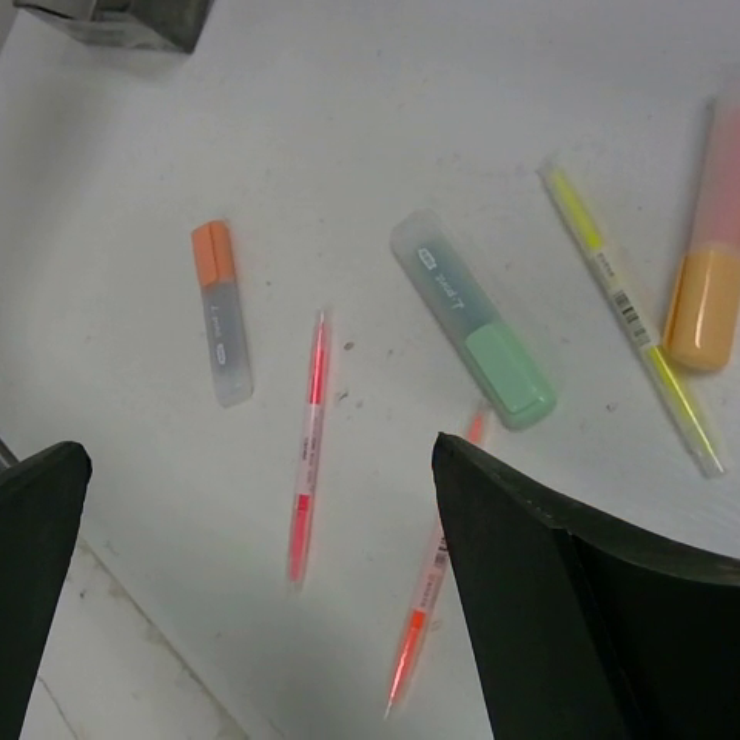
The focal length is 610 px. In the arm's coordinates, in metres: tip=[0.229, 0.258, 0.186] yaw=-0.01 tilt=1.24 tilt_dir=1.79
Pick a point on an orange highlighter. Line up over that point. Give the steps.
Orange highlighter: at (714, 232)
Spot straight below the gripper: (471, 498)
Offset right in the picture ≈ 0.109 m
Offset up in the picture ≈ 0.089 m
Picture right, in the arm's axes = (cos(yaw), sin(yaw)) = (cos(-0.01), sin(-0.01)) = (1.000, -0.010)
Picture up, in the arm's axes = (-sin(yaw), cos(yaw)) = (0.010, 1.000)
Move = offset right * picture right + offset up * picture up = 0.109 * (1.000, -0.010) + 0.089 * (0.010, 1.000) = (0.110, 0.088) m
Goal = tip + move = (0.229, 0.258) + (0.110, 0.088) = (0.339, 0.346) m
Length of the move = sqrt(0.110^2 + 0.088^2) = 0.141 m
Lined up to begin with (within 0.02 m)? 0.141 >= 0.02, so no
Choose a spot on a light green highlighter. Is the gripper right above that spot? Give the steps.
Light green highlighter: at (474, 319)
Spot straight below the gripper: (471, 498)
Offset right in the picture ≈ 0.015 m
Offset up in the picture ≈ 0.077 m
Picture right, in the arm's axes = (cos(yaw), sin(yaw)) = (cos(-0.01), sin(-0.01)) = (1.000, -0.010)
Picture up, in the arm's axes = (-sin(yaw), cos(yaw)) = (0.010, 1.000)
Move = offset right * picture right + offset up * picture up = 0.015 * (1.000, -0.010) + 0.077 * (0.010, 1.000) = (0.016, 0.077) m
Goal = tip + move = (0.229, 0.258) + (0.016, 0.077) = (0.245, 0.335) m
Length of the move = sqrt(0.016^2 + 0.077^2) = 0.079 m
Lined up (within 0.02 m)? 0.079 >= 0.02, so no
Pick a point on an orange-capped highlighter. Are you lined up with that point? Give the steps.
Orange-capped highlighter: at (221, 312)
Spot straight below the gripper: (471, 498)
Offset right in the picture ≈ -0.135 m
Offset up in the picture ≈ 0.119 m
Picture right, in the arm's axes = (cos(yaw), sin(yaw)) = (cos(-0.01), sin(-0.01)) = (1.000, -0.010)
Picture up, in the arm's axes = (-sin(yaw), cos(yaw)) = (0.010, 1.000)
Move = offset right * picture right + offset up * picture up = -0.135 * (1.000, -0.010) + 0.119 * (0.010, 1.000) = (-0.134, 0.120) m
Goal = tip + move = (0.229, 0.258) + (-0.134, 0.120) = (0.095, 0.378) m
Length of the move = sqrt((-0.134)^2 + 0.120^2) = 0.180 m
Lined up (within 0.02 m)? 0.180 >= 0.02, so no
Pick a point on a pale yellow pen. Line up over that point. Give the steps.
Pale yellow pen: at (632, 316)
Spot straight below the gripper: (471, 498)
Offset right in the picture ≈ 0.076 m
Offset up in the picture ≈ 0.067 m
Picture right, in the arm's axes = (cos(yaw), sin(yaw)) = (cos(-0.01), sin(-0.01)) = (1.000, -0.010)
Picture up, in the arm's axes = (-sin(yaw), cos(yaw)) = (0.010, 1.000)
Move = offset right * picture right + offset up * picture up = 0.076 * (1.000, -0.010) + 0.067 * (0.010, 1.000) = (0.077, 0.066) m
Goal = tip + move = (0.229, 0.258) + (0.077, 0.066) = (0.306, 0.324) m
Length of the move = sqrt(0.077^2 + 0.066^2) = 0.101 m
Lined up to begin with (within 0.02 m)? 0.101 >= 0.02, so no
